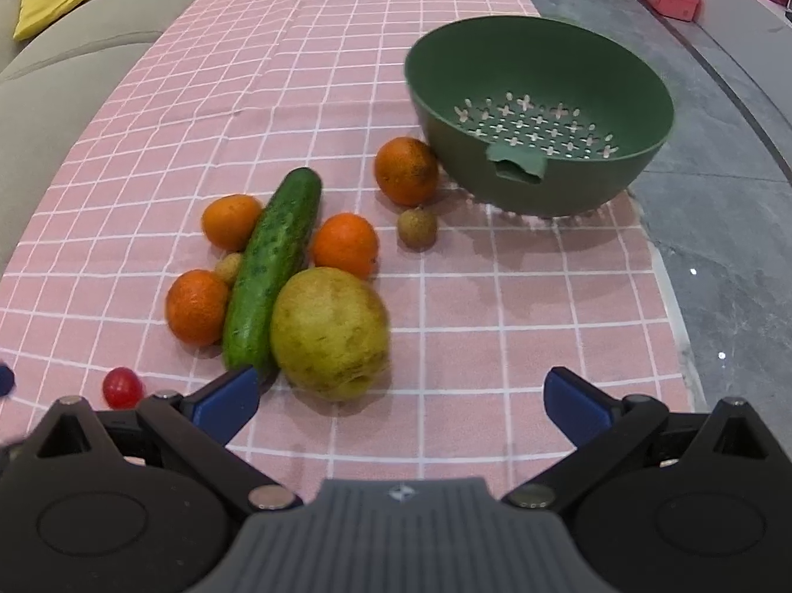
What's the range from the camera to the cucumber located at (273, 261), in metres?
Approx. 0.246 m
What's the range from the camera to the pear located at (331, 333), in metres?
Approx. 0.193 m
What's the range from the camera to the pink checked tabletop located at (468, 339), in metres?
Approx. 0.250 m
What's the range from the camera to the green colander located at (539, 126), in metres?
Approx. 0.358 m
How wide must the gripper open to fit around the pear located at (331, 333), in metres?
Approx. 0.060 m
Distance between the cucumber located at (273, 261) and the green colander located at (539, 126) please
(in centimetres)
Approx. 25.2 cm
